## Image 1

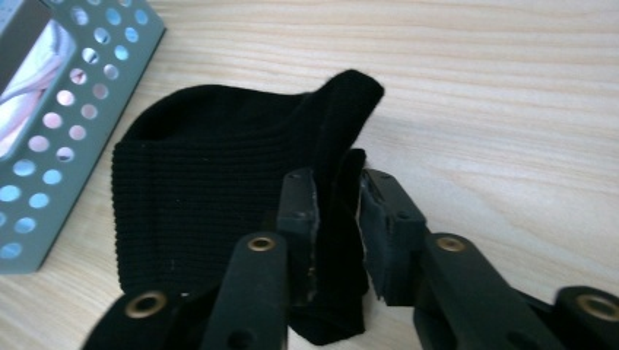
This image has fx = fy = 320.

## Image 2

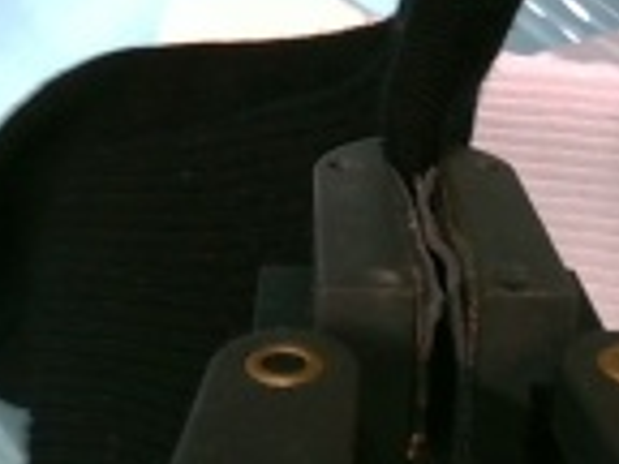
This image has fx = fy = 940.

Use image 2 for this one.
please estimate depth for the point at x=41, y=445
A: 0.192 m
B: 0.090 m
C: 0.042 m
A
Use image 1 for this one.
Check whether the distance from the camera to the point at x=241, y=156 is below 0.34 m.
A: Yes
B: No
A
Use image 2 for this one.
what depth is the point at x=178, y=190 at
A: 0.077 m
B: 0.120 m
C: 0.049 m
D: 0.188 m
D
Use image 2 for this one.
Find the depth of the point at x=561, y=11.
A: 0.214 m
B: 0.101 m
A
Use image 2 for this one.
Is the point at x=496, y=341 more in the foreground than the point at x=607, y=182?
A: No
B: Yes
B
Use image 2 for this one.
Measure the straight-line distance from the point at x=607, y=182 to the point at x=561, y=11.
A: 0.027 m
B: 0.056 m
B
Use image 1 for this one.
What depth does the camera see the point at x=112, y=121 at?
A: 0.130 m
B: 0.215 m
B
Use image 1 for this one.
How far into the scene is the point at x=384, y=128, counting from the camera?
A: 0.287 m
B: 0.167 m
B
